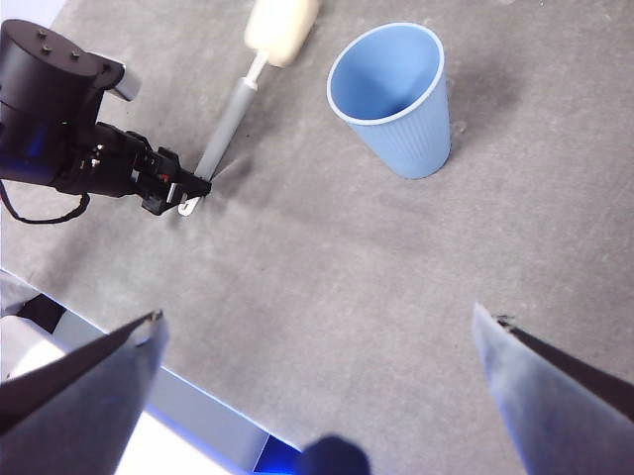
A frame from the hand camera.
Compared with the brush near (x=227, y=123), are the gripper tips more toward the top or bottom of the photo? Bottom
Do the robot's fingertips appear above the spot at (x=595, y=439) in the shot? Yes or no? Yes
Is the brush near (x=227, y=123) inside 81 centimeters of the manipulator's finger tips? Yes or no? Yes
